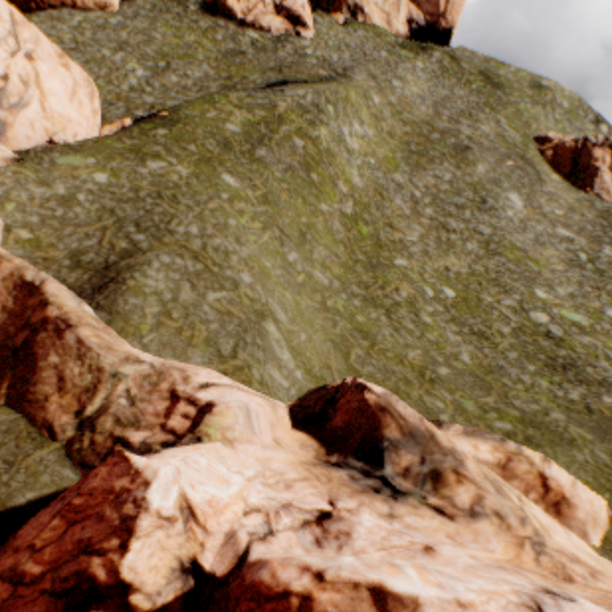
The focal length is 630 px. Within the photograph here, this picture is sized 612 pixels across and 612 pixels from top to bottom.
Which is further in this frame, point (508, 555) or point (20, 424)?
point (20, 424)

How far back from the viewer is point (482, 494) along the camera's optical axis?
18.4 m

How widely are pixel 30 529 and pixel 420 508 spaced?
10.4 metres

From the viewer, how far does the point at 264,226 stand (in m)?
33.2

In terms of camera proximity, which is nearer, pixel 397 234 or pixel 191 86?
pixel 397 234

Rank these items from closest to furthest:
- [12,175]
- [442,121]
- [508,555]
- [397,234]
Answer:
[508,555]
[12,175]
[397,234]
[442,121]

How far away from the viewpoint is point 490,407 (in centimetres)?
2955

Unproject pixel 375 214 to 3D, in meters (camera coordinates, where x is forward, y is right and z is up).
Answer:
(43.24, 4.54, 5.79)

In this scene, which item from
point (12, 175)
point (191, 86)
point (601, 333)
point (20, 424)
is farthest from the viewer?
point (191, 86)

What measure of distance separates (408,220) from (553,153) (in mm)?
30177

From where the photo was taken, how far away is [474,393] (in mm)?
30222

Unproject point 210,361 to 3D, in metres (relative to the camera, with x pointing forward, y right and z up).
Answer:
(23.17, -3.52, -2.14)

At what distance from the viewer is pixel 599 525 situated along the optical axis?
2249cm

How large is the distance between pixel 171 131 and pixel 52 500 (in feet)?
88.4

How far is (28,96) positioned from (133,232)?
11.5 meters

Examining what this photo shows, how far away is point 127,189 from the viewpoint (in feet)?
102

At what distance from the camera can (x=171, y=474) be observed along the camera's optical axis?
13892 millimetres

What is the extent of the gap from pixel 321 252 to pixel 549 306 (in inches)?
610

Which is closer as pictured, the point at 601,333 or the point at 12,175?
the point at 12,175

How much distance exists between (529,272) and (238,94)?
78.3ft

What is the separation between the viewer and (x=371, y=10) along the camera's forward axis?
3215 inches

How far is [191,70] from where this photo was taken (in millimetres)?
61779

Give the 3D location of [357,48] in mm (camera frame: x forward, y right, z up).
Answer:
(73996, 5544, 27865)
